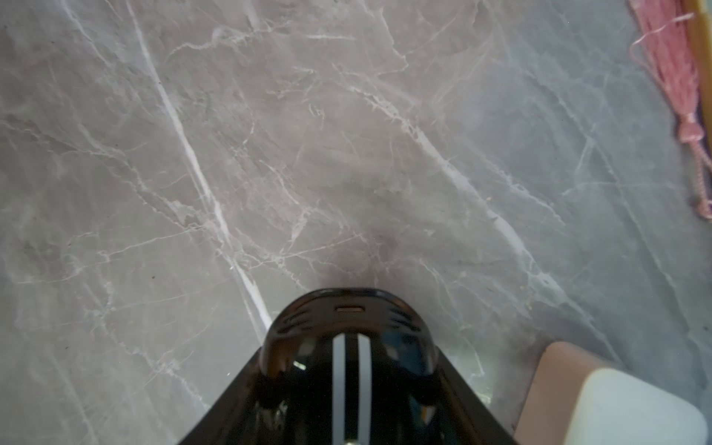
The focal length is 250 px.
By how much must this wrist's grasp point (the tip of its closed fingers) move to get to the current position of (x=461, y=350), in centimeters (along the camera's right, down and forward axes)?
(5.4, 0.9, 2.4)

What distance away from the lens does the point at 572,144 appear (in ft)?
0.40

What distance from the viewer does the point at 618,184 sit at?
0.387 feet

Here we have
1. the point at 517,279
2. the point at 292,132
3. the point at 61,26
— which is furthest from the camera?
the point at 61,26

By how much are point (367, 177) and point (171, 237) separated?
118 millimetres

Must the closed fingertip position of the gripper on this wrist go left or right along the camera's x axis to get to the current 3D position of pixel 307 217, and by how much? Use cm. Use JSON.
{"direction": "left", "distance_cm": 2.3}

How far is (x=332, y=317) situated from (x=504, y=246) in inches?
3.81

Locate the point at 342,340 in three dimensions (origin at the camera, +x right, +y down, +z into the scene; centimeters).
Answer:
(-0.1, 2.9, 6.3)

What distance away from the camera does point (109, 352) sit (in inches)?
5.64

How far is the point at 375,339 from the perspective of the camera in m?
0.07

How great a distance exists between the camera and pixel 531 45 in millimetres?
129

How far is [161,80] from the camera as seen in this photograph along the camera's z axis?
0.516ft

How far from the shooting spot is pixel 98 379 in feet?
0.47

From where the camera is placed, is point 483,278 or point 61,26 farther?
point 61,26

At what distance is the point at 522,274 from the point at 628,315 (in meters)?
0.04

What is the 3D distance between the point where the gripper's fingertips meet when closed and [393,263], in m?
0.05

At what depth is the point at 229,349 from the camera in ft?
0.44

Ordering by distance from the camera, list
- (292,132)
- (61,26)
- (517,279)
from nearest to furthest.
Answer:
(517,279)
(292,132)
(61,26)

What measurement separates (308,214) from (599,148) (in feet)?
0.48

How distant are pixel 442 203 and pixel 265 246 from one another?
9.7cm

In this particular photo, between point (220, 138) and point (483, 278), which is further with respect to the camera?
point (220, 138)

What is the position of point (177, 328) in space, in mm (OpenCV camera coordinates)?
(-95, 58, 139)

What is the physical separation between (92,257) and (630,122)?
300 millimetres

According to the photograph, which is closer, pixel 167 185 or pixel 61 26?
pixel 167 185

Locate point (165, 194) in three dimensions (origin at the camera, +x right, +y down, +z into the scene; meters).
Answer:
(-0.109, -0.013, 0.149)

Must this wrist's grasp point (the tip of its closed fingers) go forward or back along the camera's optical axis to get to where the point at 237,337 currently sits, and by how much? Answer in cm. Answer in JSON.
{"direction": "forward", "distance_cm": 3.9}

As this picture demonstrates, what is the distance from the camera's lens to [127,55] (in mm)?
163
